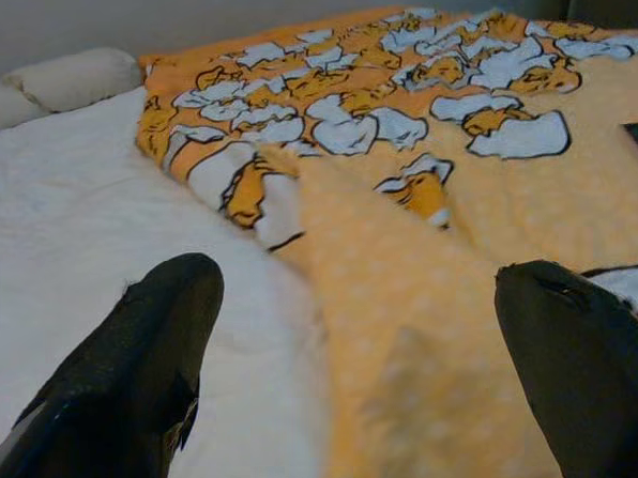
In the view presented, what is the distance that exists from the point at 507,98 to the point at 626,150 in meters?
0.218

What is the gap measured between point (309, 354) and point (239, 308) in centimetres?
9.2

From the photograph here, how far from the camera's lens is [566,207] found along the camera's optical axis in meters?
0.438

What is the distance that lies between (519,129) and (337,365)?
44.4 cm

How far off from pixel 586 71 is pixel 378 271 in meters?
0.618

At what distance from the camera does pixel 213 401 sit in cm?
33.8

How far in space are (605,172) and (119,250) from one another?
56.2 cm

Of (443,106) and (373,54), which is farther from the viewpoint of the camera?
(373,54)

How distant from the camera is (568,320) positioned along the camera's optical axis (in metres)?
0.075

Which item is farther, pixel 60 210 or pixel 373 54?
pixel 373 54

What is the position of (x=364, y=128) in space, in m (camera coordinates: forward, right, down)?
(0.672, 0.070, -0.168)

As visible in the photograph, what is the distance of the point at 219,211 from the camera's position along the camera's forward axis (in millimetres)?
550

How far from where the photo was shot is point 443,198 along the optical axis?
0.468m

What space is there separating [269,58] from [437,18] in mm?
477

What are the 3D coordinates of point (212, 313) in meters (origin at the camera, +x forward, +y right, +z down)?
(0.096, -0.023, 0.016)

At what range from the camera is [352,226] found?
1.257 ft

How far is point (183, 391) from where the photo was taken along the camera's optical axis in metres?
0.078

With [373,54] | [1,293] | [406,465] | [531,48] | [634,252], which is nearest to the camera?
[406,465]

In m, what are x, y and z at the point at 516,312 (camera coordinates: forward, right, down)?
(0.093, 0.042, 0.016)

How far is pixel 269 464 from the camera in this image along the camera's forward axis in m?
0.299

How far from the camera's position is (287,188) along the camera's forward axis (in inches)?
19.47

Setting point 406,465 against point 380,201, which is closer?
point 406,465

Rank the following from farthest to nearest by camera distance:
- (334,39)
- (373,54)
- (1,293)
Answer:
(334,39)
(373,54)
(1,293)
